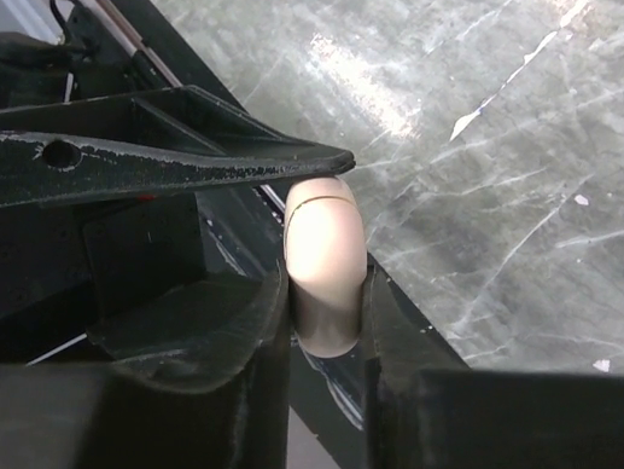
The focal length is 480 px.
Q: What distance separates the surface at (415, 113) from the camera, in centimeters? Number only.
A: 32.0
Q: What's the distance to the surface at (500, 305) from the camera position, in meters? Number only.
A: 0.315
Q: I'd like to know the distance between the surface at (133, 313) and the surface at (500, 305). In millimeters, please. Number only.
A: 235
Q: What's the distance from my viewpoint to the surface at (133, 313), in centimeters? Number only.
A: 18.7
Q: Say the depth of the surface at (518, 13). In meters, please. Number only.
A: 0.274
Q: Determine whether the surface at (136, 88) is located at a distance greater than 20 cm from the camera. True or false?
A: True.
